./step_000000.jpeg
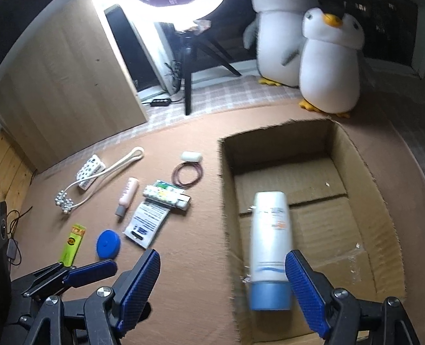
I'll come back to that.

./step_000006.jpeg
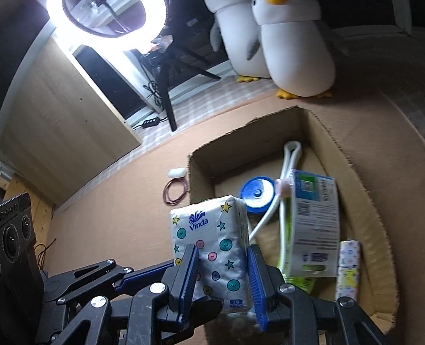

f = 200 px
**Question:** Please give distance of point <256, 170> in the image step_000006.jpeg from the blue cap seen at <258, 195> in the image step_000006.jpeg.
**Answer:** 5.3 cm.

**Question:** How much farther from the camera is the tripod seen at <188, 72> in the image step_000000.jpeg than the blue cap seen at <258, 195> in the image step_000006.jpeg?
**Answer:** 16.7 cm.

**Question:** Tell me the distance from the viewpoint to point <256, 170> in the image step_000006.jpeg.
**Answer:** 27.7 cm.

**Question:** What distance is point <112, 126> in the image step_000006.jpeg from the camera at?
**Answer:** 46.7 cm.

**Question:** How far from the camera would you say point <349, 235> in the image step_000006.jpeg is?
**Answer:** 17.1 cm.

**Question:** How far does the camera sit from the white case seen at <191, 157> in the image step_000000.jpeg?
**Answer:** 33.7 cm.

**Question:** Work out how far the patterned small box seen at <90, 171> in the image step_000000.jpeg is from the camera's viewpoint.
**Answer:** 39.0 cm.

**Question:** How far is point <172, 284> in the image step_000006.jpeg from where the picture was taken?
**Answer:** 7.9 cm.

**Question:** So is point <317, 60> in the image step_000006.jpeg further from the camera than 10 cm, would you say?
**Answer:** Yep.

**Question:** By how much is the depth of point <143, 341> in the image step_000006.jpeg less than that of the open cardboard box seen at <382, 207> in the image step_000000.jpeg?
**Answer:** 10.8 cm.

